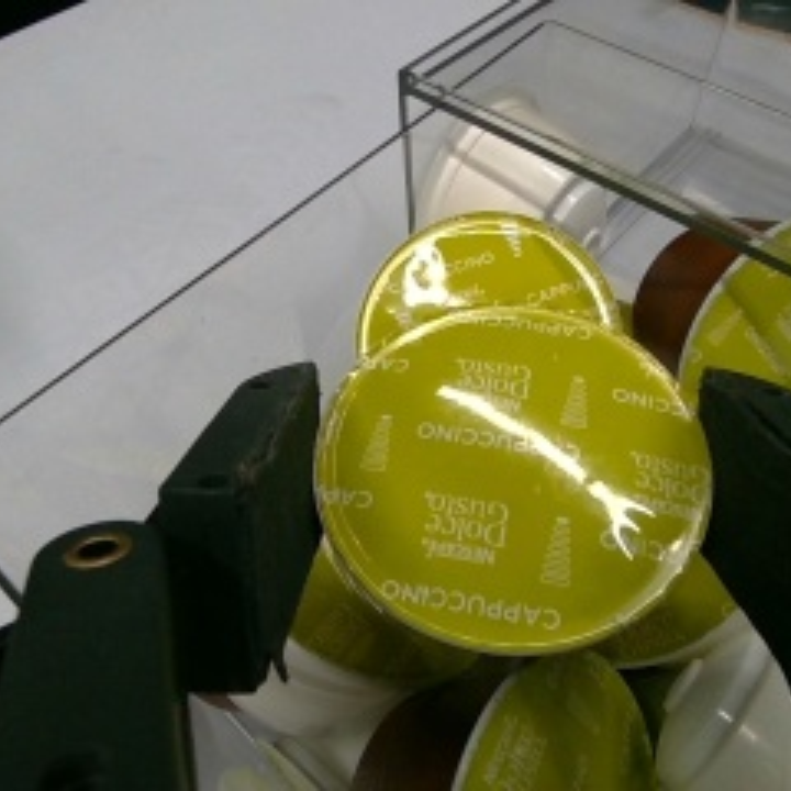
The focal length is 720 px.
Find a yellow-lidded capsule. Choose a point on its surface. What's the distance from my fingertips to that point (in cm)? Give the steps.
Where the fingertips would meet: at (503, 436), depth ≈ 11.2 cm
Yellow-lidded capsule: at (509, 479), depth ≈ 8.8 cm
Forward = object depth - fingertip depth = 8.8 - 11.2 = -2.4 cm
Right of the fingertips ≈ -0.1 cm
Down from the fingertips ≈ 0.4 cm
Distance = sqrt(forward^2 + right^2 + down^2) = sqrt((-2.4)^2 + (-0.1)^2 + 0.4^2) = 2.4 cm
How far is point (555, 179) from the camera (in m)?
0.162
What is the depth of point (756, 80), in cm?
30.5
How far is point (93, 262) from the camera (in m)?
0.283
